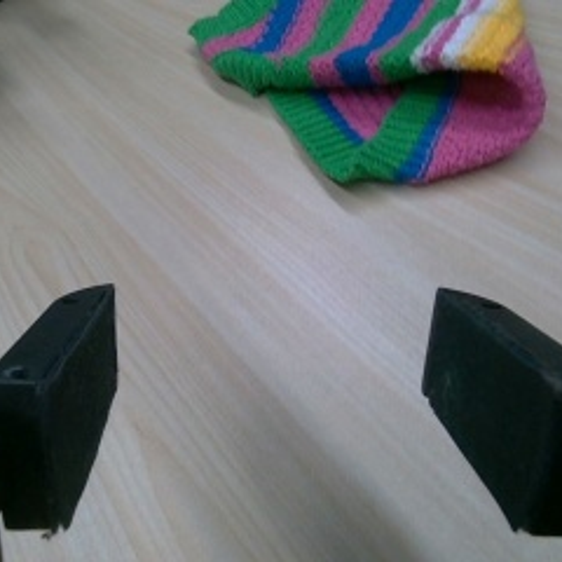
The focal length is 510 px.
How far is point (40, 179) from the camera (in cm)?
24.7
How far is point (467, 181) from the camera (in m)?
0.188
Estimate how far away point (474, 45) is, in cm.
18.5
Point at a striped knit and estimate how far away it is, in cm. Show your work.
Location: (399, 83)
Edges: (247, 91), (542, 91)
Span in pixels = 542 - 247 = 295 px
True span ~ 12.2 cm
Depth = focal length * true span / span in pixels = 510 * 12.2 / 295 = 21.1 cm
